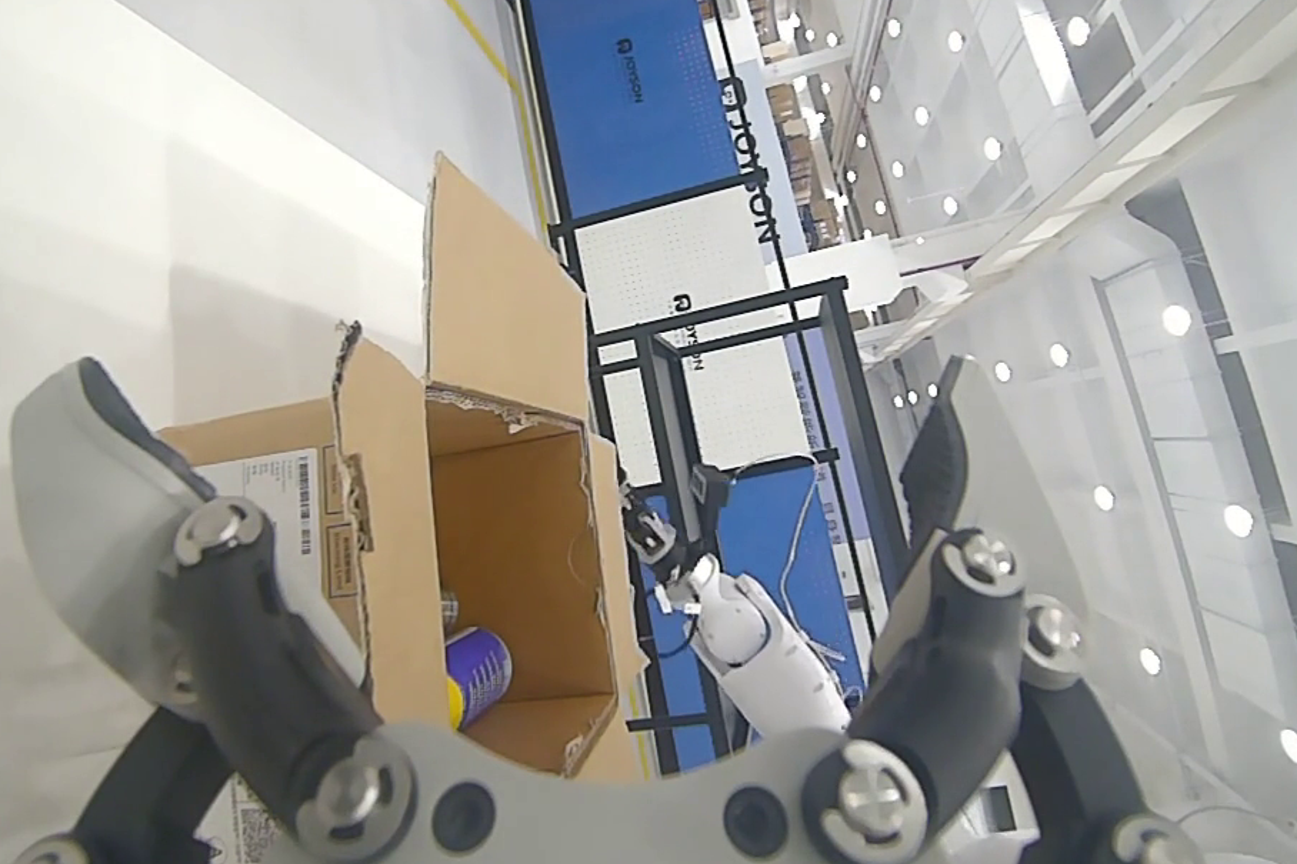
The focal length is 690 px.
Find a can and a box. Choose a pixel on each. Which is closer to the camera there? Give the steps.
Can: pixel (479, 671), depth ~ 51.6 cm
Box: pixel (479, 539), depth ~ 60.6 cm
Compare the depths: 51.6 < 60.6
Closer: can
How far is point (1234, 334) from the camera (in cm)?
448.5
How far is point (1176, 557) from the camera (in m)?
5.139
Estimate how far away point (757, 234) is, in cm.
336.3
